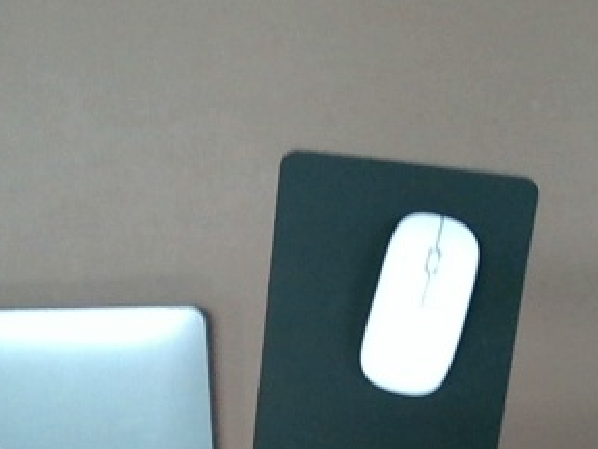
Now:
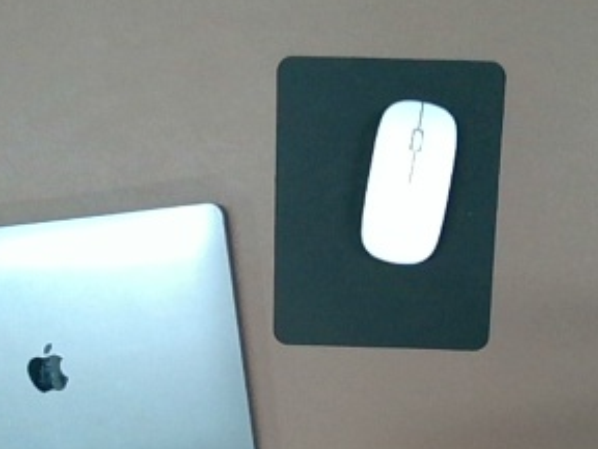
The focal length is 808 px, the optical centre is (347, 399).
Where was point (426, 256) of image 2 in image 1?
[432, 388]
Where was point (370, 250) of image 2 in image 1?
[369, 375]
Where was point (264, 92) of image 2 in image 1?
[263, 186]
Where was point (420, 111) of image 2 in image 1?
[439, 227]
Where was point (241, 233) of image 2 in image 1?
[225, 340]
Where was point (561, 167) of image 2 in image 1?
[591, 299]
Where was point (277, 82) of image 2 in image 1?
[279, 177]
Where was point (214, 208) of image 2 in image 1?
[196, 313]
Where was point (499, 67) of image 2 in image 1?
[531, 184]
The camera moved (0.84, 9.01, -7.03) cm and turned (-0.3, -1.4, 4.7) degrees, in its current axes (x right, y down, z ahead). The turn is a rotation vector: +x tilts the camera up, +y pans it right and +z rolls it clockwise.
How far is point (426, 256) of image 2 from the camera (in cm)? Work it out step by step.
In image 1: (432, 388)
Lens distortion: small
Corrected for the turn = (432, 388) rotated by (0.3, 1.4, -4.7) degrees = (451, 376)
Parallax in y = 376 - 256 = 120 px
Pixels from centre = 376 - 399 = -23 px
Depth = (focal length * move down - pixels from centre * move ahead) / parallax = (808 * 9.01 - (-23) * (-7.03)) / 120 = (7280.08 - 161.69) / 120 = 7118.39 / 120 = 59.3 cm
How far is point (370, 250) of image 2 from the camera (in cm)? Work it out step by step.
In image 1: (369, 375)
Lens distortion: small
Corrected for the turn = (369, 375) rotated by (0.3, 1.4, -4.7) degrees = (387, 368)
Parallax in y = 368 - 250 = 118 px
Pixels from centre = 368 - 399 = -31 px
Depth = (focal length * move down - pixels from centre * move ahead) / parallax = (808 * 9.01 - (-31) * (-7.03)) / 118 = (7280.08 - 217.93) / 118 = 7062.15 / 118 = 59.8 cm
